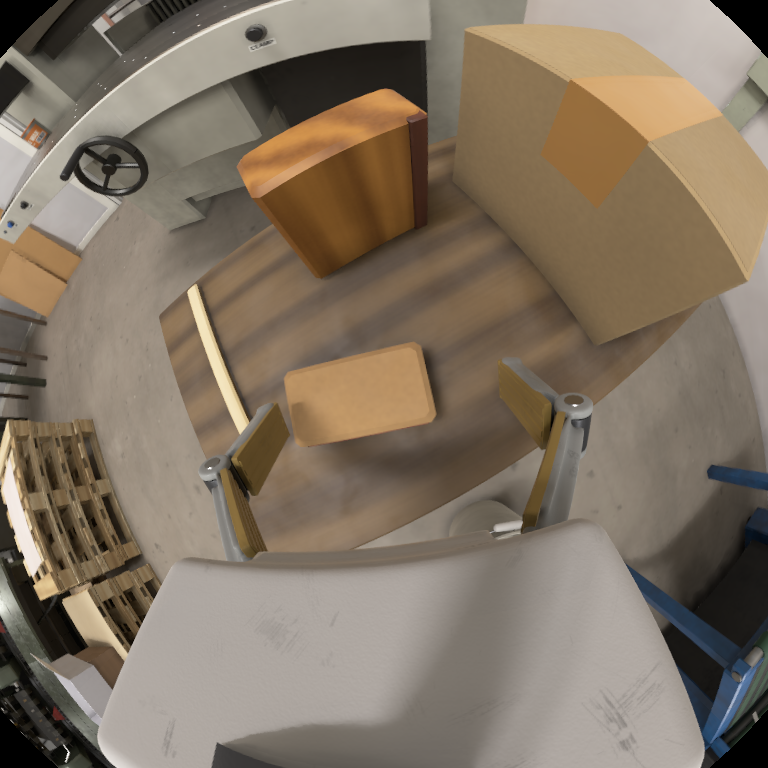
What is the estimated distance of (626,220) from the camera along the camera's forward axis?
110 mm

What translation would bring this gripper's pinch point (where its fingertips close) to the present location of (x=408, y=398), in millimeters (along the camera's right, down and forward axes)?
(14, -1, 24)

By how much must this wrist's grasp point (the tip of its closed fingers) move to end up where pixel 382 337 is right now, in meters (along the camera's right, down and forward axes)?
(-0.003, -0.047, 0.061)

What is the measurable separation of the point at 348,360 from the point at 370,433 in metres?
0.051

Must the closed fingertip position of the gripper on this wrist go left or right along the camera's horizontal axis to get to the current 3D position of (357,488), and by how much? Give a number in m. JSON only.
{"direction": "left", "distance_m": 0.023}

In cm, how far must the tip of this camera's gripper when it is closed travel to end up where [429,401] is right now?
3.6

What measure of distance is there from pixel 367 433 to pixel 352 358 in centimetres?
5.1

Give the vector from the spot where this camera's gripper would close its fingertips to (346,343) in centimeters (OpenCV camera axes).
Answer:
(-3.2, -4.3, 6.4)

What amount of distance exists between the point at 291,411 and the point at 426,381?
9.6cm

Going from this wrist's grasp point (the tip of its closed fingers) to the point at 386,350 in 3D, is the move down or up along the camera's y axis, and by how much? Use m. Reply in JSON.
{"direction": "up", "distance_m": 0.033}

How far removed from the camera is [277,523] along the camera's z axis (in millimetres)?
230

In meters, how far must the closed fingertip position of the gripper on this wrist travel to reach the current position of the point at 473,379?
0.084

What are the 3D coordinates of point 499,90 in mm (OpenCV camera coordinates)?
(69, -175, 111)

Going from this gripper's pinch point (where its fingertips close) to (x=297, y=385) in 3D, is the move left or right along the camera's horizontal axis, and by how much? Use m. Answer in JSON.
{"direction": "left", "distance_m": 0.063}

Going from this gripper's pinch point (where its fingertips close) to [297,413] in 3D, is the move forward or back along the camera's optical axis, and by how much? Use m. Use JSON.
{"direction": "forward", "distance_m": 0.032}

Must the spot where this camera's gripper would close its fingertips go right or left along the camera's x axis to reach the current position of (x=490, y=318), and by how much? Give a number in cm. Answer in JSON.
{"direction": "right", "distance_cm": 8.1}

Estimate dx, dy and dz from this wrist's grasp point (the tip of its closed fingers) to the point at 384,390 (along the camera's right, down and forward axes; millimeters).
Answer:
(-2, -7, 26)

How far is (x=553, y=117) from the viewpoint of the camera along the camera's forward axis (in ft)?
0.327

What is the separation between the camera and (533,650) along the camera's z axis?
26 millimetres

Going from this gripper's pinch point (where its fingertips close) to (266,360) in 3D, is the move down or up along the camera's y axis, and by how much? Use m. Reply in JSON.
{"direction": "up", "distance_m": 0.031}
